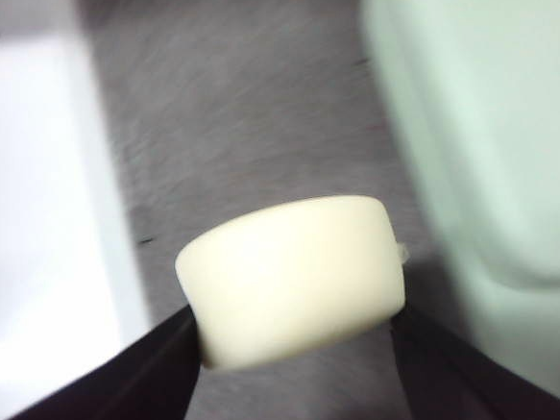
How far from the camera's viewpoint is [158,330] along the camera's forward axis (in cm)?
10.2

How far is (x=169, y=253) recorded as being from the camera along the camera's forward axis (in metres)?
0.23

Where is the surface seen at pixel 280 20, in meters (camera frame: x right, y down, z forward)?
(0.001, -0.110, 0.253)

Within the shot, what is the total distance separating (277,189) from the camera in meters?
0.23

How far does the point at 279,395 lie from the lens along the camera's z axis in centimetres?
21.0

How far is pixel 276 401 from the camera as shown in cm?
21.0

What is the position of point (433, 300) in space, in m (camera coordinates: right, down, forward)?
(0.076, 0.045, 0.212)

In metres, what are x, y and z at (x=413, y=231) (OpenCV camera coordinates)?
(0.069, 0.011, 0.221)

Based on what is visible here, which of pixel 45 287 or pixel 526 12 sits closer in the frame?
pixel 526 12

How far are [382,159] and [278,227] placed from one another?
0.15m

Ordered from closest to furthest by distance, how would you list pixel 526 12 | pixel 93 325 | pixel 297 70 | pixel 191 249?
pixel 191 249 < pixel 526 12 < pixel 93 325 < pixel 297 70

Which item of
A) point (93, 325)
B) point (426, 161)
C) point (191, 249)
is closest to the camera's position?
point (191, 249)

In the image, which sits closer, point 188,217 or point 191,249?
point 191,249

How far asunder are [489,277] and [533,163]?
47 millimetres

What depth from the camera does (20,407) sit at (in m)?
0.22

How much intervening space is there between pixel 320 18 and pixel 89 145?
14.9 cm

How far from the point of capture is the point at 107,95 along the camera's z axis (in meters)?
0.25

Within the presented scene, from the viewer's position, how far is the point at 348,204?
102mm

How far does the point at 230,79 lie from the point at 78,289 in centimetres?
13.9

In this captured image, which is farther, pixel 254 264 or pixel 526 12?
pixel 526 12

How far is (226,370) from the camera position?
0.321ft

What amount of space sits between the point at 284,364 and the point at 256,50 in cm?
17.3

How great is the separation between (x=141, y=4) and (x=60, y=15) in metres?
0.05
